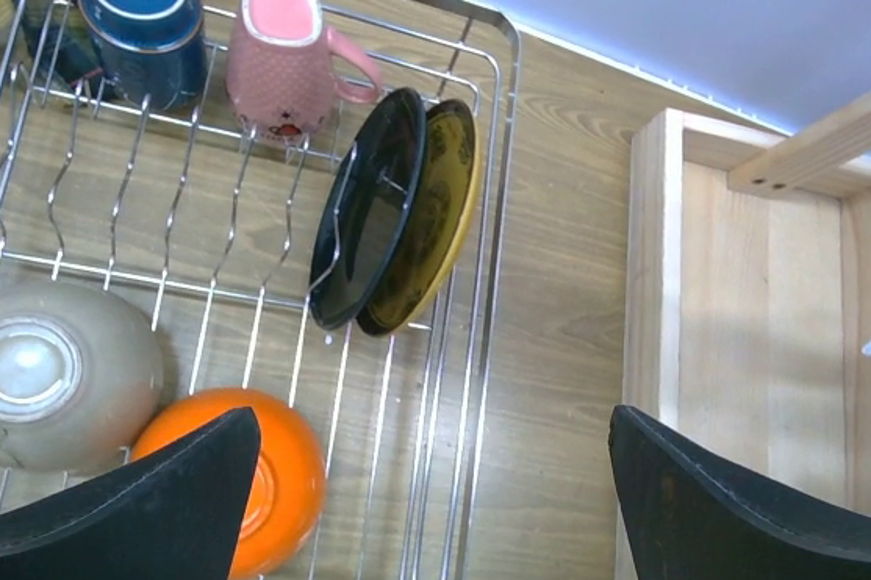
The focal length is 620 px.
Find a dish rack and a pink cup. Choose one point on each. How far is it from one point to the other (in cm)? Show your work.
Dish rack: at (491, 275), depth: about 42.9 cm
Pink cup: at (280, 64), depth: about 34.5 cm
Offset in the image plane: about 16.6 cm
Depth offset = 42.9 - 34.5 = 8.4 cm
Total distance = sqrt(offset in the image plane^2 + depth offset^2) = sqrt(16.6^2 + 8.4^2) = 18.6 cm
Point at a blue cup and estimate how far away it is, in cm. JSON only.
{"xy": [139, 17], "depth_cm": 32.3}
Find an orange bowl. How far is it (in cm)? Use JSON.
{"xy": [272, 471], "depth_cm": 33.7}
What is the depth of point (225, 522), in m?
0.129
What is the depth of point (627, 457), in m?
0.133
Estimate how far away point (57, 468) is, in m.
0.328
